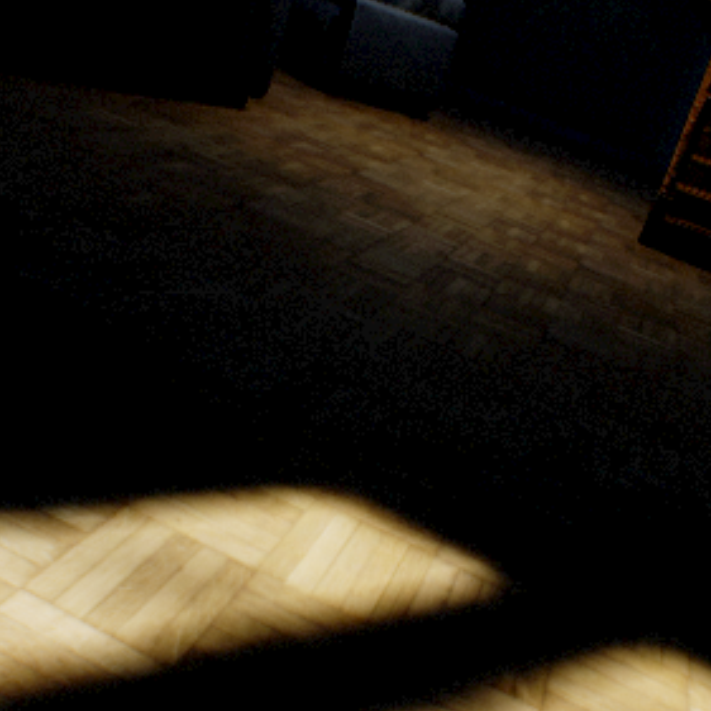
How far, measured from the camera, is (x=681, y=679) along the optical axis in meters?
1.40

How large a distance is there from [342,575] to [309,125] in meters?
4.06

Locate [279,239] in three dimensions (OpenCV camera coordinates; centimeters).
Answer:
(-26, -41, 290)

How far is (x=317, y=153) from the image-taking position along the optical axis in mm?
4377

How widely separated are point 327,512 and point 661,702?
0.67m

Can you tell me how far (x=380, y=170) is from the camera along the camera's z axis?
14.7 ft

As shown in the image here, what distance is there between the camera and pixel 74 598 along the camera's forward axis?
119 centimetres

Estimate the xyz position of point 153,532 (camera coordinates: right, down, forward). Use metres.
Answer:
(-0.33, 0.29, 1.36)

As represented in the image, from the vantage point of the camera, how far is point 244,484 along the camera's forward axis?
5.07 feet

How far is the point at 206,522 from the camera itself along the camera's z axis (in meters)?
1.42

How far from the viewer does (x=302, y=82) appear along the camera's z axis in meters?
6.61

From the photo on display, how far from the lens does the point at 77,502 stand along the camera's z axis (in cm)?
137

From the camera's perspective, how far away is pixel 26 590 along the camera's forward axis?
3.87ft

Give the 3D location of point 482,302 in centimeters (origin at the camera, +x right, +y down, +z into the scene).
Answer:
(47, -19, 296)
